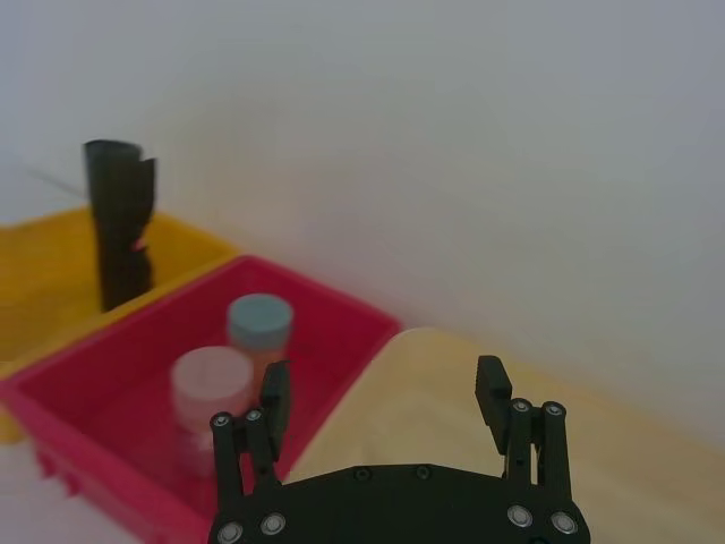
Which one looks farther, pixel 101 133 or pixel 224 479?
pixel 101 133

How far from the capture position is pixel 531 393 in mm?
389

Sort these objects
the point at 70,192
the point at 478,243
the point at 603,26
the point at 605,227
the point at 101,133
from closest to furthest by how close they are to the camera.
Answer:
the point at 603,26
the point at 605,227
the point at 478,243
the point at 101,133
the point at 70,192

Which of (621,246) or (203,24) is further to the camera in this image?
(203,24)

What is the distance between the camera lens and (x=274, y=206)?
1.625ft

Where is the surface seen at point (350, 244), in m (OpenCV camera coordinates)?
(-0.013, -0.028, 0.470)

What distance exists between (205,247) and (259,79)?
178mm

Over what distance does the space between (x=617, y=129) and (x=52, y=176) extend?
0.73 m

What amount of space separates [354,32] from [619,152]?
0.24 m

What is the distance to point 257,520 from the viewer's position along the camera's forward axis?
10.1cm

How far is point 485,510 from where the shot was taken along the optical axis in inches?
3.97

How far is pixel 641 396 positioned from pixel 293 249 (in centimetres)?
37.0

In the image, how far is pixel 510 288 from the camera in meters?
0.41

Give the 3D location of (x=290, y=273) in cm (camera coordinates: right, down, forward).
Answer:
(-7.1, 0.3, 44.1)

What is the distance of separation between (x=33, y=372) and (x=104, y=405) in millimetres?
74

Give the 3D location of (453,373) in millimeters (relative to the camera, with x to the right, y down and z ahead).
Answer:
(83, 94, 410)

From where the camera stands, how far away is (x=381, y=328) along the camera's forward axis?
405 millimetres

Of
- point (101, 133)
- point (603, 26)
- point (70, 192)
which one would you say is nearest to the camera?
point (603, 26)

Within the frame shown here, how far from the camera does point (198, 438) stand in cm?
28.5

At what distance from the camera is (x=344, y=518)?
0.10 metres

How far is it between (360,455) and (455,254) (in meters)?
0.20

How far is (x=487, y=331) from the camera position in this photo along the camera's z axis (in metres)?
0.44

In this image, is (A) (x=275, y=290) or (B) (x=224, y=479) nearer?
(B) (x=224, y=479)
